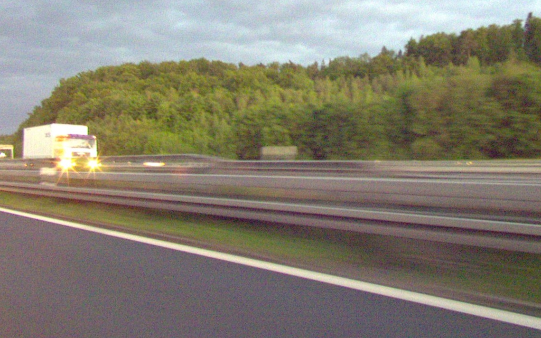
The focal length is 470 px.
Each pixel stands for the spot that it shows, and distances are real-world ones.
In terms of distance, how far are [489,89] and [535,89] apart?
23.3 ft

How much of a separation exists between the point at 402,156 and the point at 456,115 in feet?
34.8

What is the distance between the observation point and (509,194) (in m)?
5.19

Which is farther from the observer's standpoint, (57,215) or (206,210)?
(57,215)

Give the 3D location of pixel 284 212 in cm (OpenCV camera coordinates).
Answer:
(25, 69, 773)

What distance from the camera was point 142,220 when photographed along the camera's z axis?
11.6m

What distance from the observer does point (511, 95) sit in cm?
7028

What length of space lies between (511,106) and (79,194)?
68944 mm

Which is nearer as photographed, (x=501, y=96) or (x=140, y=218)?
(x=140, y=218)

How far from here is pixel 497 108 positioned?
67.5m

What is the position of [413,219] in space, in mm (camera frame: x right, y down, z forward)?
(1807, 622, 5860)

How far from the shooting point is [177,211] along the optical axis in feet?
32.7

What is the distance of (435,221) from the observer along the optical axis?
18.6 ft

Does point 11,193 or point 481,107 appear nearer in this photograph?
point 11,193

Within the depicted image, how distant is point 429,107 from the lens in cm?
7504

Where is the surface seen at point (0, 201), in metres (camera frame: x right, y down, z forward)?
(-9.61, 1.14, 18.14)

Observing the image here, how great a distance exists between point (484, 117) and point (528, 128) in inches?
268

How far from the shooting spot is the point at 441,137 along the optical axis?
71.4 m

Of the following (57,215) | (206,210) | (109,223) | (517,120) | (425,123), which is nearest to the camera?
(206,210)

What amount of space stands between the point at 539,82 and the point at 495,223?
244ft

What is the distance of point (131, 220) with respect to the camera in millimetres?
11172

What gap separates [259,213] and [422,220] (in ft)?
10.3

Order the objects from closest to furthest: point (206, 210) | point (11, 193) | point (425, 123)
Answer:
point (206, 210), point (11, 193), point (425, 123)
